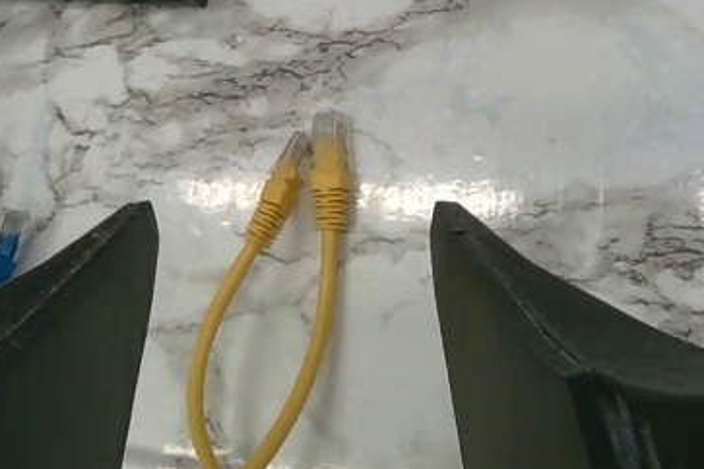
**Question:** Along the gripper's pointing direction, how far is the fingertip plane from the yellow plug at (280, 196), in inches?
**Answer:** Approximately 2.8 inches

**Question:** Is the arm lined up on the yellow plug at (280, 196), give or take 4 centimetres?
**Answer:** Nope

